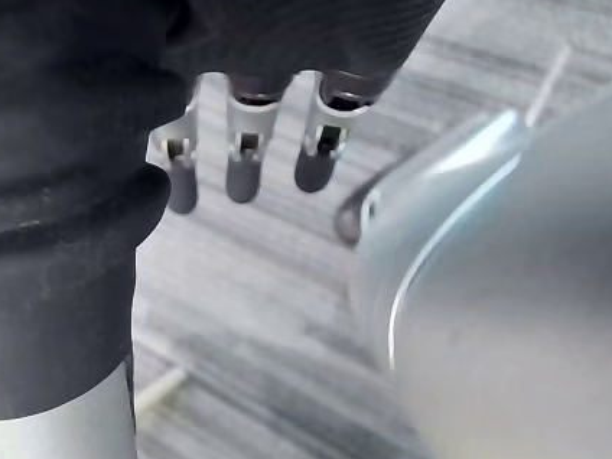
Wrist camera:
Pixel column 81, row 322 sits 6 centimeters from the camera.
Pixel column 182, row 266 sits 65 centimeters from the camera.
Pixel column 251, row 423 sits 64 centimeters from the camera.
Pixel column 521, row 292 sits 10 centimeters from the camera.
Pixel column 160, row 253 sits 66 centimeters from the camera.
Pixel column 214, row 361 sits 65 centimeters from the camera.
